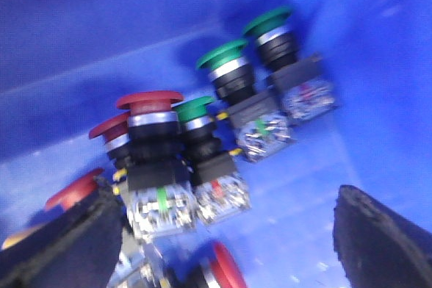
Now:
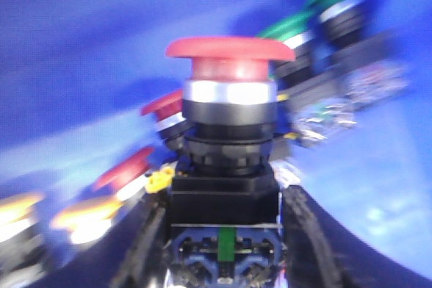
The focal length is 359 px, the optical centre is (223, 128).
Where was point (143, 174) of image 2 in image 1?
hidden
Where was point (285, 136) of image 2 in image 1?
[231, 152]
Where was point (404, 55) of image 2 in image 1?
[328, 74]
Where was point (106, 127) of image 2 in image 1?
[57, 151]
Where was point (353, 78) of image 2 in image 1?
[288, 96]
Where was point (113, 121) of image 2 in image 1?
[64, 145]
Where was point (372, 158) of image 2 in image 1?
[315, 170]
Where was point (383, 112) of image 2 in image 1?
[320, 126]
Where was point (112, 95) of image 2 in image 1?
[63, 121]
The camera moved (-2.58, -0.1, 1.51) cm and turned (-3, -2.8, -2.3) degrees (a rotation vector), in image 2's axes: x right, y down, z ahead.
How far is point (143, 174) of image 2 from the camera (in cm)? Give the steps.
Match in image 1: hidden, so can't triangulate
Depth by eye ≈ 23.1 cm
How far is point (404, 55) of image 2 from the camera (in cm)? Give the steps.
Match in image 1: (328, 74)
Lens distortion: small
Corrected for the turn = (328, 74) rotated by (3, 2.8, 2.3) degrees = (351, 58)
Parallax in x = 351 − 404 = -53 px
Pixels from centre = 351 − 223 = 128 px
Depth = (focal length × move right − pixels from centre × move ahead) / parallax = (359 × (-2.58) − 128 × 1.51) / (-53) = (-926.22 − 193.28) / (-53) = -1119.5 / (-53) = 21.1 cm
